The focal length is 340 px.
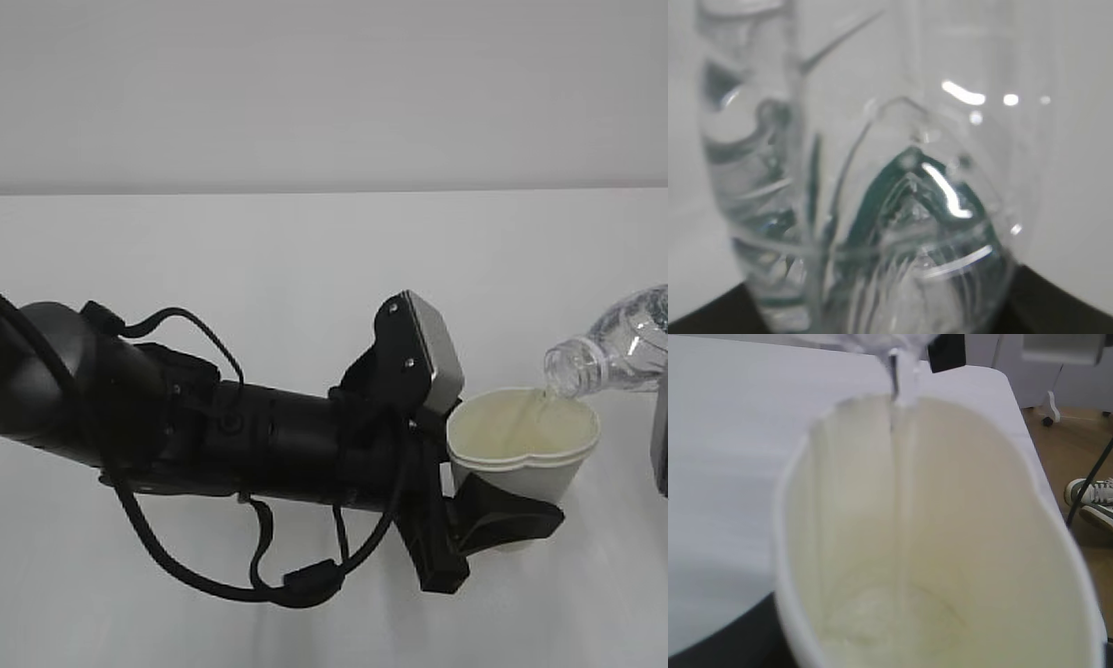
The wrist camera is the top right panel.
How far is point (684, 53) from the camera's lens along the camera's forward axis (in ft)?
0.744

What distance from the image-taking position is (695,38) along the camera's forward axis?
234 millimetres

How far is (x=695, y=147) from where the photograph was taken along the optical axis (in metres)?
0.242
